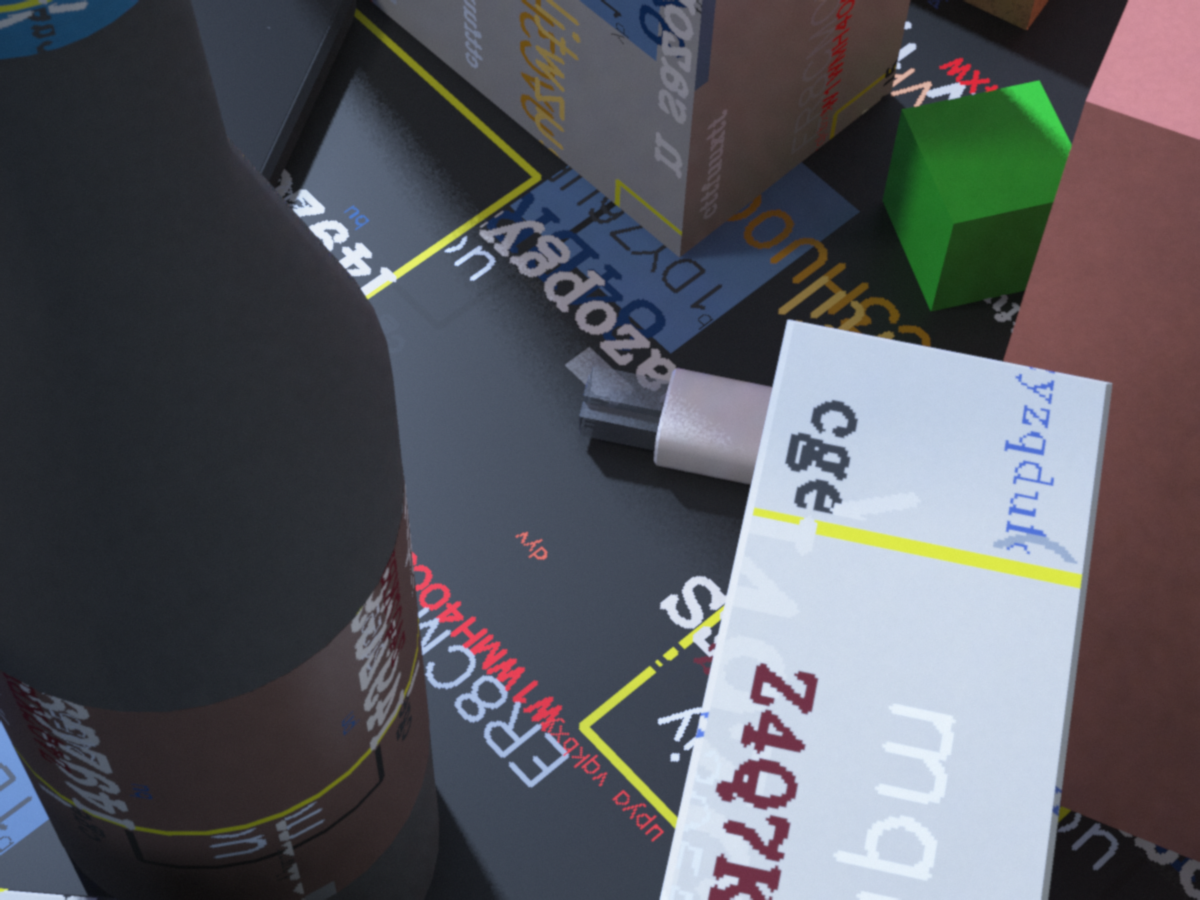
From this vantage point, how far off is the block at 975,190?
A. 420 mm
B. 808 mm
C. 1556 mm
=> A
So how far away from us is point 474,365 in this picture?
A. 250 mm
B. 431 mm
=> B
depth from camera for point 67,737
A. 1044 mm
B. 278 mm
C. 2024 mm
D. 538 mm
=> B
